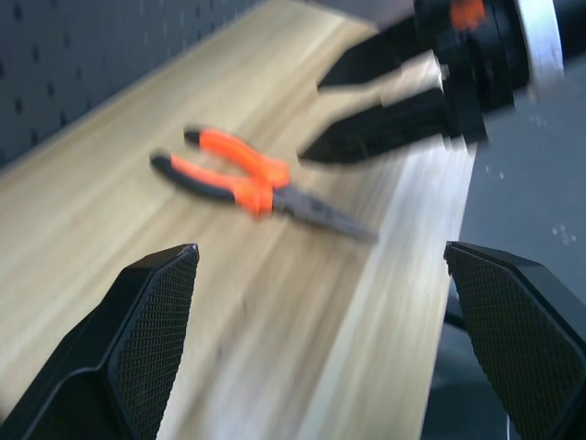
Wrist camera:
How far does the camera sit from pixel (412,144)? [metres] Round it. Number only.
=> 0.16
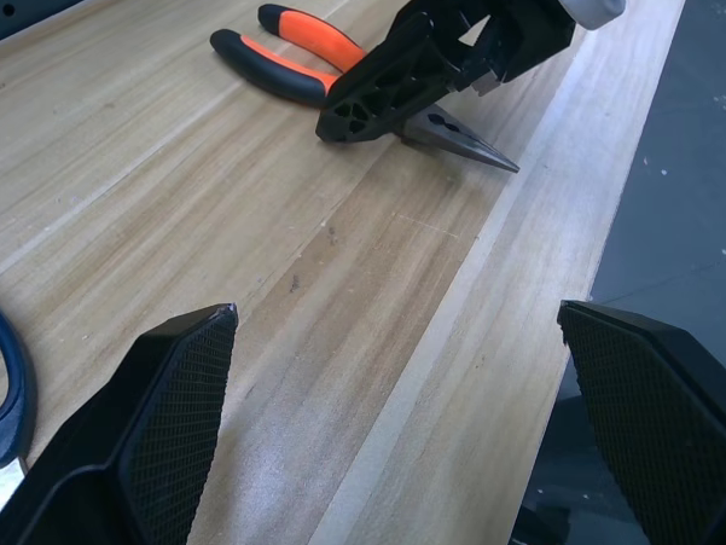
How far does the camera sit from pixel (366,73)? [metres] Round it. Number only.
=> 0.18
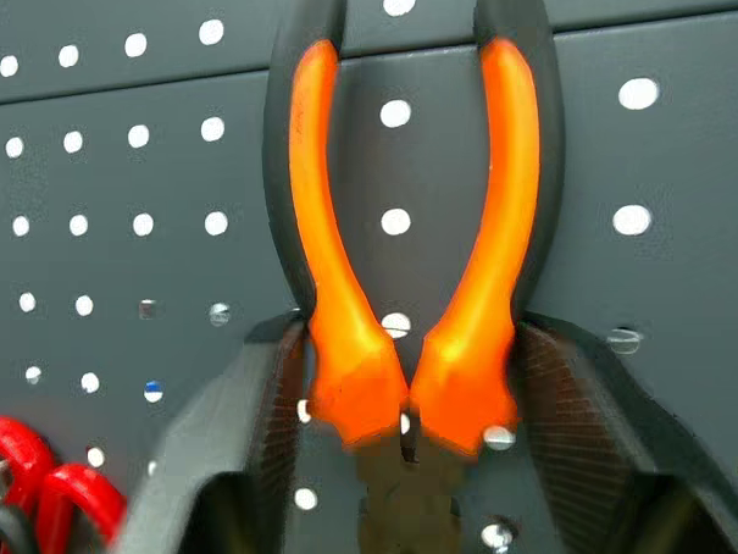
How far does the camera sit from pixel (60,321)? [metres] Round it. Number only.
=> 0.14
